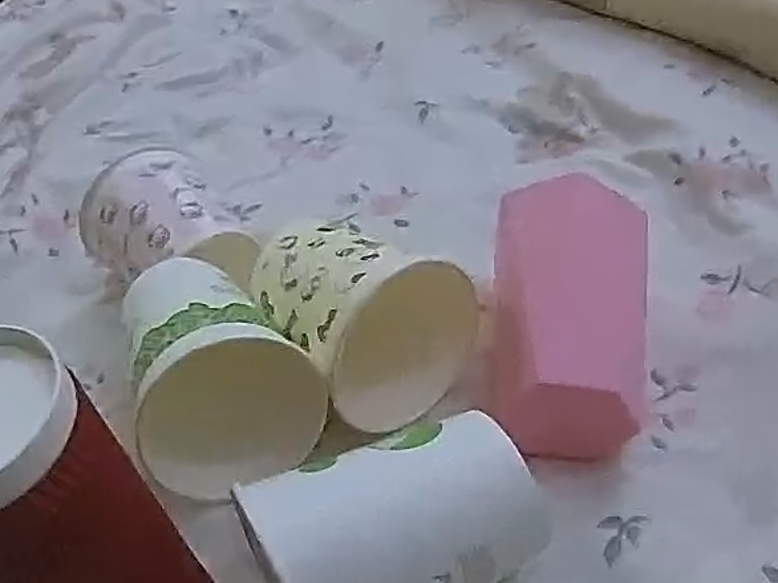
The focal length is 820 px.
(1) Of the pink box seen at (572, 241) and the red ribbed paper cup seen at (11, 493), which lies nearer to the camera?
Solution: red ribbed paper cup
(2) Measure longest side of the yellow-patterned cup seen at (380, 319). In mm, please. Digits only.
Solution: 84
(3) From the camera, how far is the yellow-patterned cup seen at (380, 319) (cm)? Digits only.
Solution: 28.5
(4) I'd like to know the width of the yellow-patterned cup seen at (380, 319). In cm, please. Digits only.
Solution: 5.7
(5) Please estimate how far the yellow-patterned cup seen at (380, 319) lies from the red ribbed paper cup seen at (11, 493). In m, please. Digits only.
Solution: 0.150
